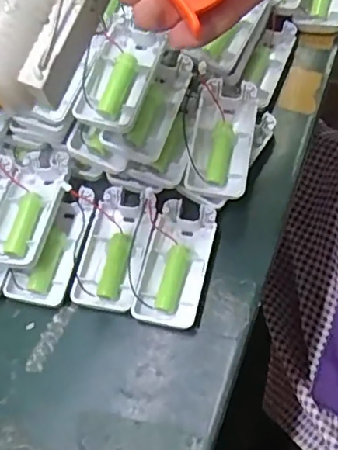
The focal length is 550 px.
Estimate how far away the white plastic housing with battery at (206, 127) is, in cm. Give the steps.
Opposite edges: (221, 78), (205, 196)
Actual size ≈ 9.2 cm
Apparent size = sqrt((221 - 205)^2 + (196 - 78)^2) = 119 px
Depth = focal length * actual size / apparent size = 550 * 9.2 / 119 = 42.5 cm
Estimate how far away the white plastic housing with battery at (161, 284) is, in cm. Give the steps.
Opposite edges: (181, 199), (151, 323)
Actual size ≈ 9.5 cm
Apparent size = sqrt((181 - 151)^2 + (323 - 199)^2) = 128 px
Depth = focal length * actual size / apparent size = 550 * 9.5 / 128 = 40.8 cm
